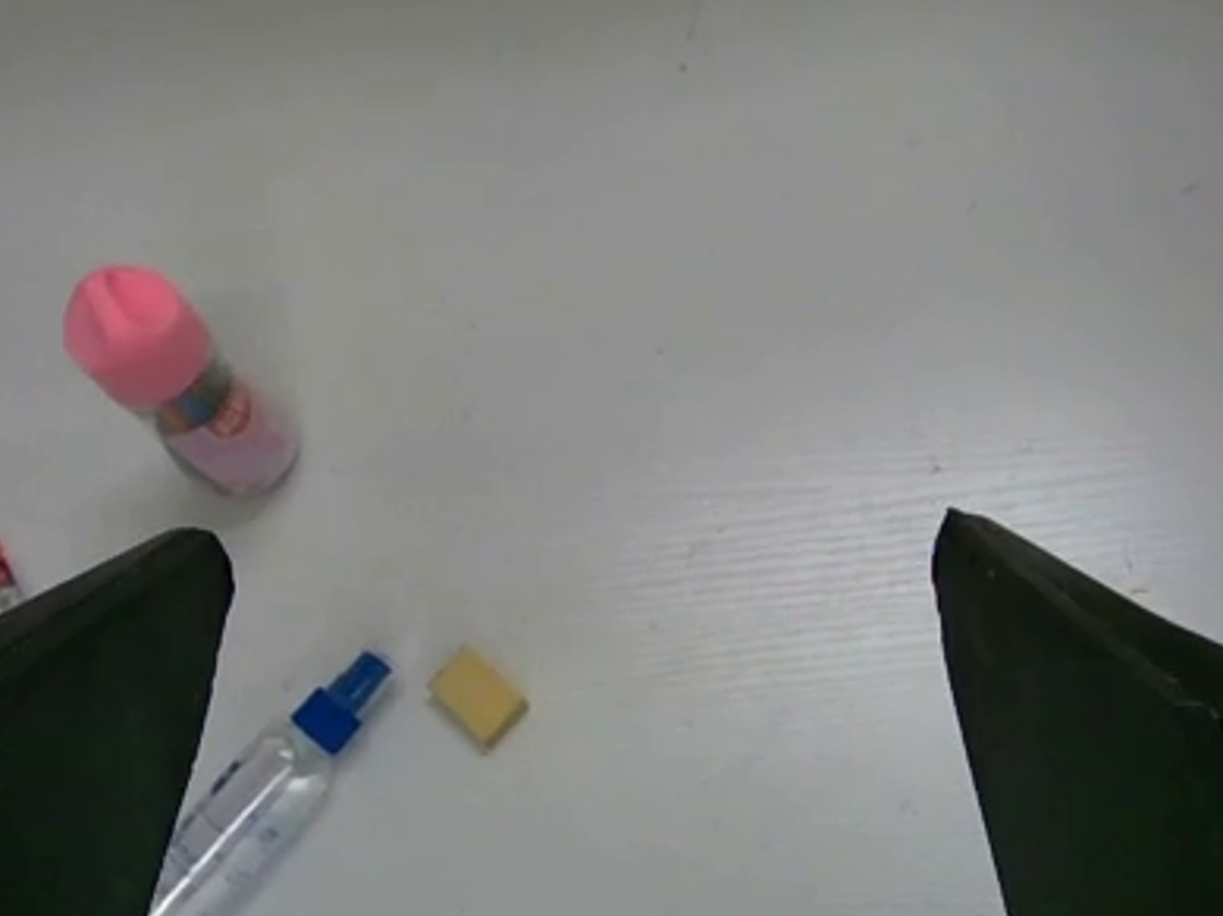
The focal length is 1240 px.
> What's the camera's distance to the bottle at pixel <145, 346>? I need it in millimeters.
414 mm.
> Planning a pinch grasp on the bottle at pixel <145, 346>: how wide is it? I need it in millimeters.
35 mm.
